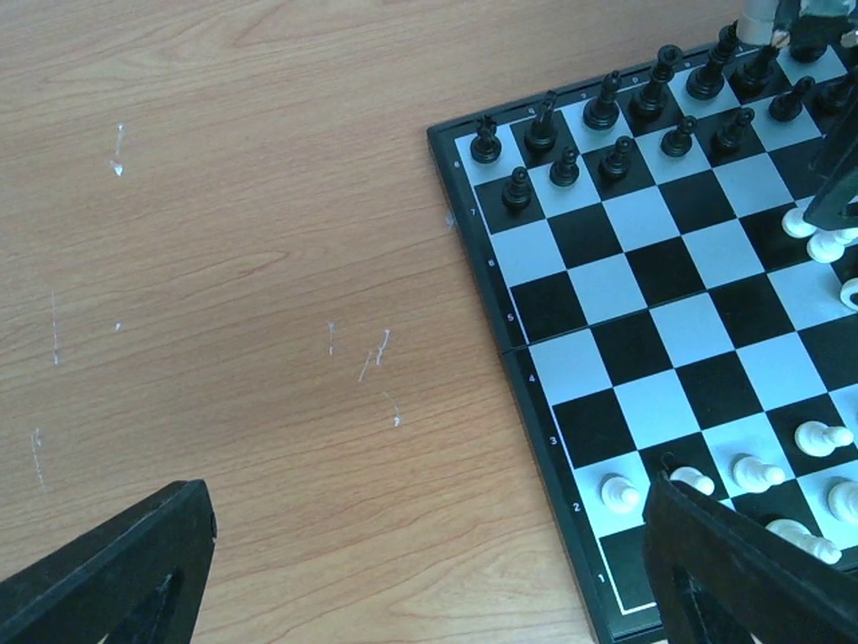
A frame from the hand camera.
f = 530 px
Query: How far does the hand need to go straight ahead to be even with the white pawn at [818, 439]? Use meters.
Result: 0.12 meters
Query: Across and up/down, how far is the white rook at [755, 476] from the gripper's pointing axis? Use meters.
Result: 0.15 meters right / 0.09 meters down
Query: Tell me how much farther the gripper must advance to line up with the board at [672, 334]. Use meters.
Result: 0.16 meters
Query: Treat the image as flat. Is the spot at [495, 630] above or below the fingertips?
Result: below
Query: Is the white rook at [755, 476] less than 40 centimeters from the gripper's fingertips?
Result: yep
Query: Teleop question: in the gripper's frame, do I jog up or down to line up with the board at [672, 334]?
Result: down
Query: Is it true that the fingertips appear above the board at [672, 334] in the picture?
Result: nope
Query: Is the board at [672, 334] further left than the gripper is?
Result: nope
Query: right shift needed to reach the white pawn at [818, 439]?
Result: yep
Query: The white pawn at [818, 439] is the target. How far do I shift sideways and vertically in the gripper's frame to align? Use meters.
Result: 0.18 meters right / 0.07 meters down
